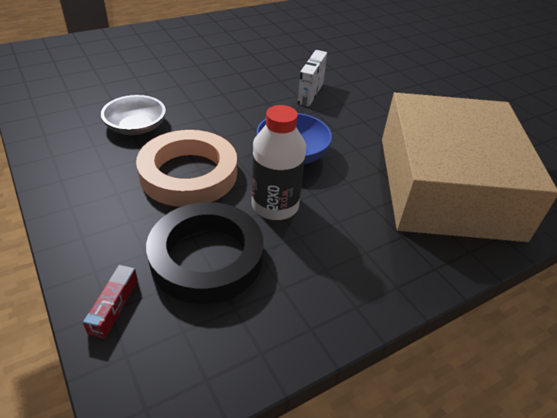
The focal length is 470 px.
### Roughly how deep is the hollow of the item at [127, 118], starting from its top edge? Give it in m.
0.02 m

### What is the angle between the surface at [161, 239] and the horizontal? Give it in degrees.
0 deg

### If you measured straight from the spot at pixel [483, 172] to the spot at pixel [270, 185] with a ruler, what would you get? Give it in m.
0.22 m

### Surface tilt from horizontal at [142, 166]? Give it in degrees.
1 deg

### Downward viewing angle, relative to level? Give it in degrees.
43 deg

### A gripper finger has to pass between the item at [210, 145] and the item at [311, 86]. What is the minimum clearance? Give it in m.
0.16 m

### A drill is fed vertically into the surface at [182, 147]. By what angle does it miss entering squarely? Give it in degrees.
90 deg

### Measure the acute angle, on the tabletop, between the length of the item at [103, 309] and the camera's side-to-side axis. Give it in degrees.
77 deg

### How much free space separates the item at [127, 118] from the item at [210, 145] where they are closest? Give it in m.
0.03 m

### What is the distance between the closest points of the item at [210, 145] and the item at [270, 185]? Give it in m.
0.03 m

